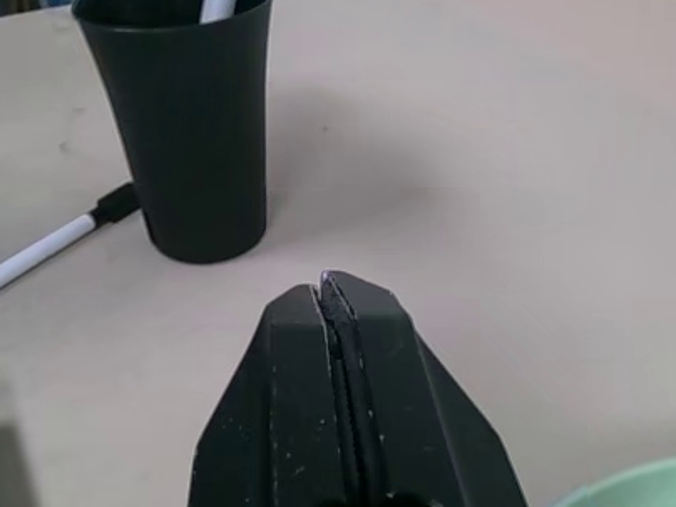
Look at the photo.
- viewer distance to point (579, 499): 6.5 inches
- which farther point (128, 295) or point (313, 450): Point (128, 295)
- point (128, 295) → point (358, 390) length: 8.6 inches
